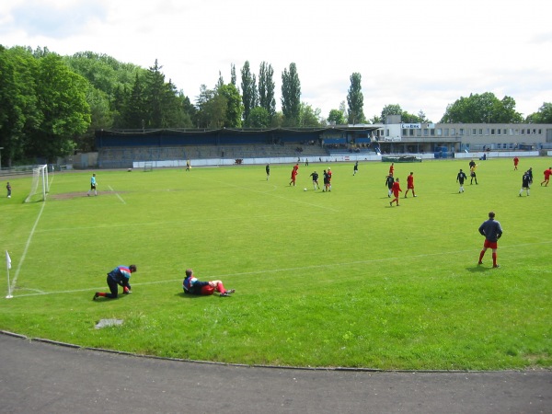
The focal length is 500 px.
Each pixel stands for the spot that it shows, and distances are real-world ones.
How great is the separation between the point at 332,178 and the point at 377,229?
3360 centimetres

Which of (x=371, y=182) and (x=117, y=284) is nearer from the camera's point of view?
(x=117, y=284)

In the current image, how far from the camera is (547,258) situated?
16266 mm

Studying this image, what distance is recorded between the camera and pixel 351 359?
9430 millimetres

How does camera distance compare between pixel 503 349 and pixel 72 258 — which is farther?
pixel 72 258

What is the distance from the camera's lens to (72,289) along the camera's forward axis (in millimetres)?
14414

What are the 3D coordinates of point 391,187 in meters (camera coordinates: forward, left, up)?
(33.56, -7.69, 1.32)

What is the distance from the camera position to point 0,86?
71500 mm

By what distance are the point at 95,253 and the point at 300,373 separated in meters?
12.6

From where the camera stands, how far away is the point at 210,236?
22172mm

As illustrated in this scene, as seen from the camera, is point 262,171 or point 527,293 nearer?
point 527,293

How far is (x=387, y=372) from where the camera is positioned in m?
9.08

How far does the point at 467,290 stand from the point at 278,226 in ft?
41.7

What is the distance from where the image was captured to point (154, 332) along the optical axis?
10.6 m

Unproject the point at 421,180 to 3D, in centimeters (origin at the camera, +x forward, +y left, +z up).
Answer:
(5000, -1446, 260)

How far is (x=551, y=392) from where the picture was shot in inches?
322

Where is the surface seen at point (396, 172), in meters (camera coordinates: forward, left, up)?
(64.12, -15.27, 4.39)

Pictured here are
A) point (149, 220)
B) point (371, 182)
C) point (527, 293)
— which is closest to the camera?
point (527, 293)

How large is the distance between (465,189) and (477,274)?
27.0 meters

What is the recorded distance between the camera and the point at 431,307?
38.3 feet

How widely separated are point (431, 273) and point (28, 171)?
73802mm

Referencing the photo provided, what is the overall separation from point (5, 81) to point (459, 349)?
77.5 meters

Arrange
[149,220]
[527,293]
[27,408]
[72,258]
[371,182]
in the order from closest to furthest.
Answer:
[27,408] → [527,293] → [72,258] → [149,220] → [371,182]
